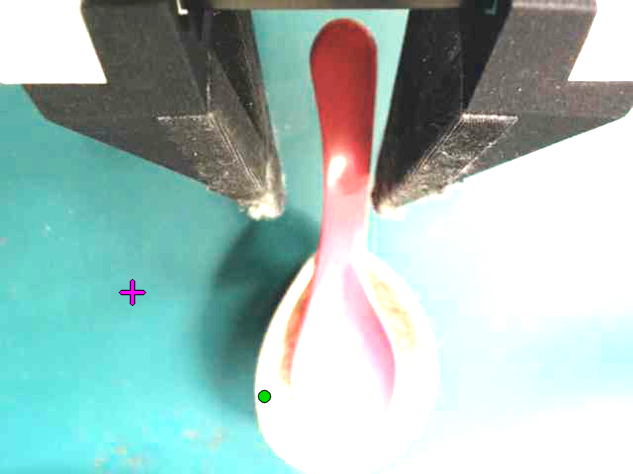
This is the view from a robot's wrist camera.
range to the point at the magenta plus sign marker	21.9 centimeters.
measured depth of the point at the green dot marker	21.5 centimeters.
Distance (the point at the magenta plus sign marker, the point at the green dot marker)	5.7 centimeters.
